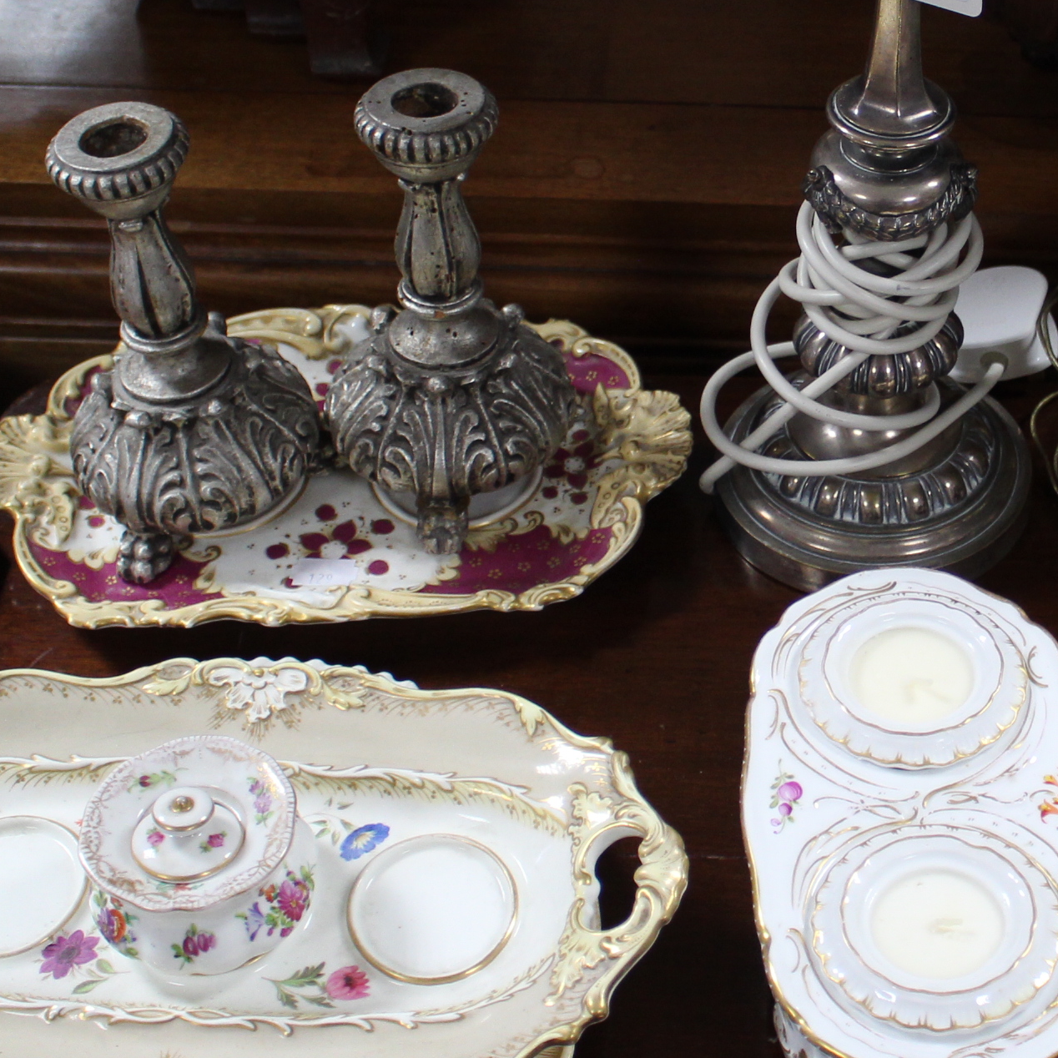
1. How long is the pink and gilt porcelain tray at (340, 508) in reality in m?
Roughly 0.232 metres.
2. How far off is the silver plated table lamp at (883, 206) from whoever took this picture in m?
Roughly 0.839 metres.
